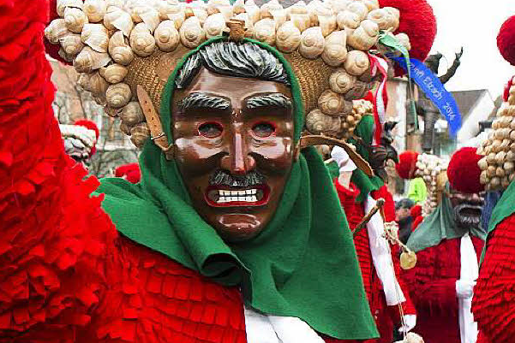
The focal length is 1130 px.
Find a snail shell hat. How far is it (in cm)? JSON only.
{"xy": [176, 27], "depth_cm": 146.6}
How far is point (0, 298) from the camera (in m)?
1.267
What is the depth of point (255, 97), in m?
1.431
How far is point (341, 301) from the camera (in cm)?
144.9
